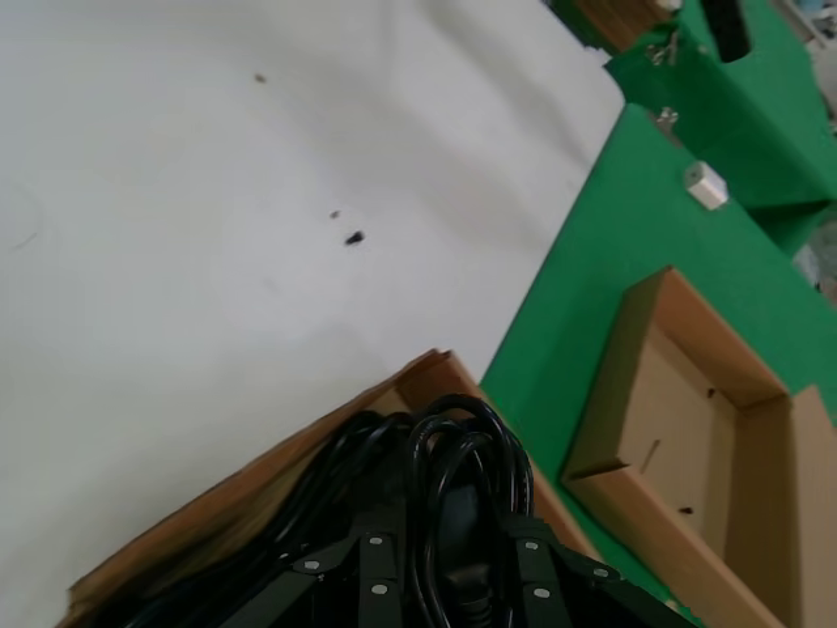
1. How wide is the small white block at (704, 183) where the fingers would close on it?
Approx. 1.9 inches
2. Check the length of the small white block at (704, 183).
Approx. 2.7 inches
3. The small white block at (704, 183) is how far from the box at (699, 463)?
Approx. 16.7 inches
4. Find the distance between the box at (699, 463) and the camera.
Approx. 17.4 inches
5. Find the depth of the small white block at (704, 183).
Approx. 27.3 inches
